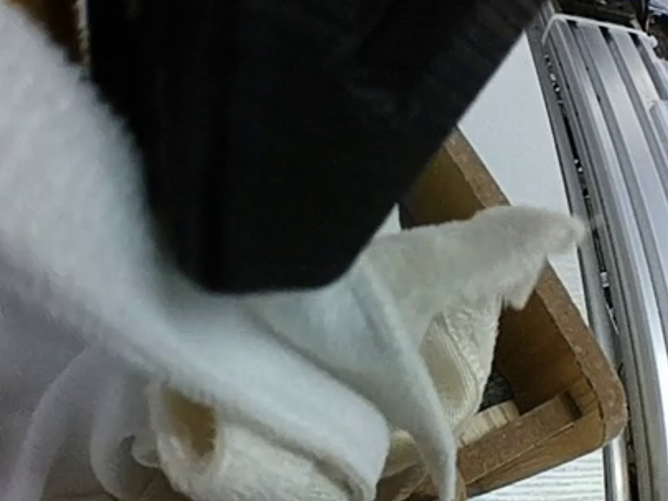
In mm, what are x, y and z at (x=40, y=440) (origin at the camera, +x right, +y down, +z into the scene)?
(-44, 30, 75)

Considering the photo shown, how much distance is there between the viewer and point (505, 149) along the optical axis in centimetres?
32.7

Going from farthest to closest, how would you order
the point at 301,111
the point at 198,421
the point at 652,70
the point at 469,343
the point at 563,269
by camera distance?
the point at 652,70 → the point at 563,269 → the point at 469,343 → the point at 198,421 → the point at 301,111

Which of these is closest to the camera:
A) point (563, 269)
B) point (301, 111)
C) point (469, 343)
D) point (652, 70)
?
point (301, 111)

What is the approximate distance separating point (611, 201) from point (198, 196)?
0.323 m

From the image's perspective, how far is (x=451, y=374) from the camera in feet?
0.256

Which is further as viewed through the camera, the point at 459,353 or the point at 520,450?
the point at 520,450

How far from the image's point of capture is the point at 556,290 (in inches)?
5.94

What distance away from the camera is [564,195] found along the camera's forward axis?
31.3 centimetres

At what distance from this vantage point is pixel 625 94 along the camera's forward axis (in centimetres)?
35.4

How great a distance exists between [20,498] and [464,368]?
0.241 feet

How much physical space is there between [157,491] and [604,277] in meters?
0.271

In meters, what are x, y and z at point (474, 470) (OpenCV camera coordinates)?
(0.037, 0.059, 0.138)

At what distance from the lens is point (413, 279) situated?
7.0 cm

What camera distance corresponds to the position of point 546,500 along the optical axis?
0.224 meters

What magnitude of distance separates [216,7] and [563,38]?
0.423 meters

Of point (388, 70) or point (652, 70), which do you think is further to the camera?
point (652, 70)

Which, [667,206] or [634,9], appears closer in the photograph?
[667,206]

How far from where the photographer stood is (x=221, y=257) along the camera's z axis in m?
0.035

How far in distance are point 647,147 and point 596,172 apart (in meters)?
0.051

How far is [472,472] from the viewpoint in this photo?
13.8cm

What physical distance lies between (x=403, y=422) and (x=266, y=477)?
2.2 centimetres

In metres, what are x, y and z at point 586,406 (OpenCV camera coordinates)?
(0.070, 0.044, 0.142)
